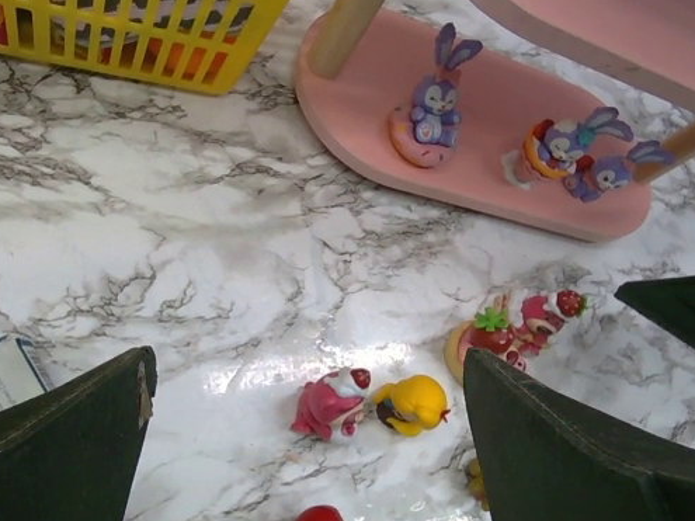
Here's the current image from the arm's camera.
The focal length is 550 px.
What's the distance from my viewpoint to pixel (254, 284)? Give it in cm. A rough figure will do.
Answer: 39 centimeters.
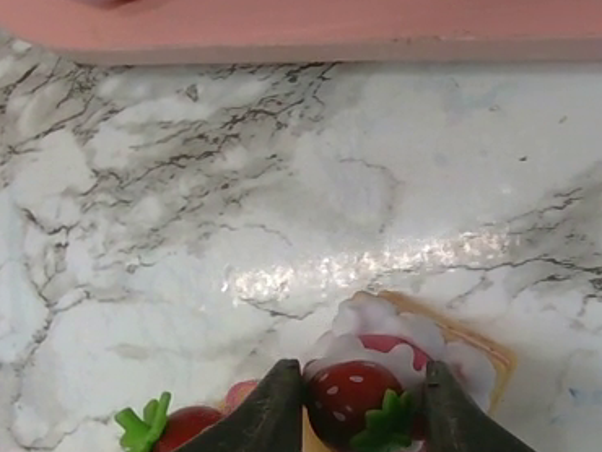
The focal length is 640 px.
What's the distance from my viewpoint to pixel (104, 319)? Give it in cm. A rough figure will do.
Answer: 26 centimeters.
